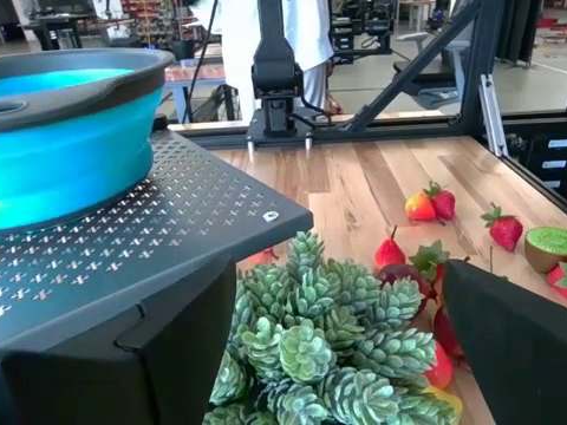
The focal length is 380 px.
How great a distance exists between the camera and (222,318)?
9.4 cm

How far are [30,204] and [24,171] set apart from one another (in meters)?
0.03

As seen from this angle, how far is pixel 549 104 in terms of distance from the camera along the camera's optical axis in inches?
117.42

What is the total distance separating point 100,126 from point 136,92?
28 millimetres

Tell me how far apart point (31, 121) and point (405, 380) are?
7.58 inches

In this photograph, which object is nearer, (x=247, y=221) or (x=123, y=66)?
(x=247, y=221)

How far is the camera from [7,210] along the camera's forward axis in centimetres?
21.6

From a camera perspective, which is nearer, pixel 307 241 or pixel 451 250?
pixel 307 241

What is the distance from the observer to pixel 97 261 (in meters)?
0.21

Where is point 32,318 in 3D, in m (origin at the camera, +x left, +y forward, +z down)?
(0.109, 0.172, 0.046)

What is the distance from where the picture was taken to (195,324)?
0.08 meters

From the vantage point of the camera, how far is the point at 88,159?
21.8 centimetres

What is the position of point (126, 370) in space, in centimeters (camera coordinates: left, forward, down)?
(2.2, 5.5, 2.2)

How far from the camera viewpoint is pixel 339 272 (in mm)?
188

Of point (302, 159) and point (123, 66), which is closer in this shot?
point (123, 66)

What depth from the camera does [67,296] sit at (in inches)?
7.21

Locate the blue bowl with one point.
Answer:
(34, 131)

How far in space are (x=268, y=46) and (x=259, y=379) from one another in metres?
0.60
